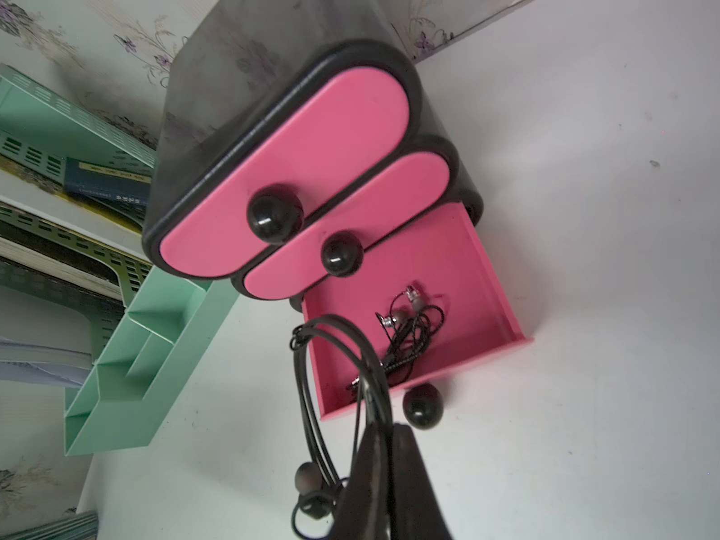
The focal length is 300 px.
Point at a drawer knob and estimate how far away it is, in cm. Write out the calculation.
Pixel: (275, 212)
Opposite edges: (250, 229), (298, 201)
Apparent size = √((298 - 250)² + (229 - 201)²) = 56 px
Actual size ≈ 2.9 cm
Distance from the camera = focal length · actual size / apparent size = 300 · 2.9 / 56 = 15.5 cm
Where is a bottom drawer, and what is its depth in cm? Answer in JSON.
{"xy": [434, 257], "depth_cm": 27.1}
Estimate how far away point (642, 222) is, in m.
0.207
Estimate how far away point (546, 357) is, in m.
0.213
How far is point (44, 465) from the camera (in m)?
0.514
